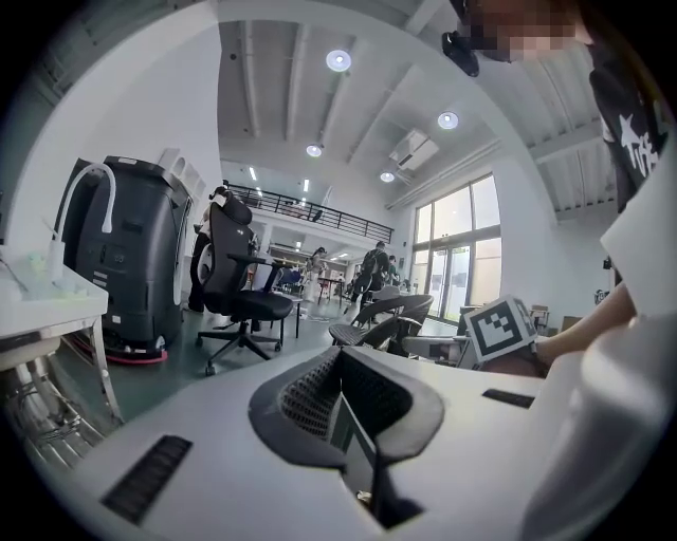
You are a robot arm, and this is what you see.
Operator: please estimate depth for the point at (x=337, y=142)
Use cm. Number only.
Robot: 525.5
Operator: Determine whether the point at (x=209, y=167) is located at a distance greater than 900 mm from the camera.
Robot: yes
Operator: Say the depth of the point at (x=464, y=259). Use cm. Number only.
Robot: 394.6
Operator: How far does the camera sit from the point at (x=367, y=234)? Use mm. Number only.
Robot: 6789
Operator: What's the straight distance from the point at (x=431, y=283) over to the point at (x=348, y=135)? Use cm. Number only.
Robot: 609.4
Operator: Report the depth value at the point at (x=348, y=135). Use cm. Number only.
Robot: 490.5
